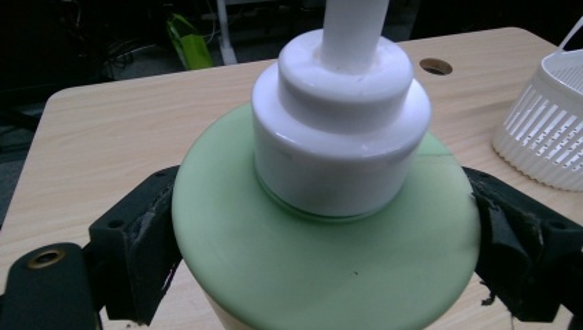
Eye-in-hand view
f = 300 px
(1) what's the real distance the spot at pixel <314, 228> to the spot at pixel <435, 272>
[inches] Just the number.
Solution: 1.0
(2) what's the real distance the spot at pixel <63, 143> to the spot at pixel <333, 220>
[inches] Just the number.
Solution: 15.2
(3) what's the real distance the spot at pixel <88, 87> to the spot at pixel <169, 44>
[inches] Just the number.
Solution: 51.5
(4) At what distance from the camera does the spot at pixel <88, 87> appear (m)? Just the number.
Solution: 0.411
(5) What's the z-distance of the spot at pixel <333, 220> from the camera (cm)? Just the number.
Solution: 6.5
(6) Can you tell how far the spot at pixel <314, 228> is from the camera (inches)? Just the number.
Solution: 2.5
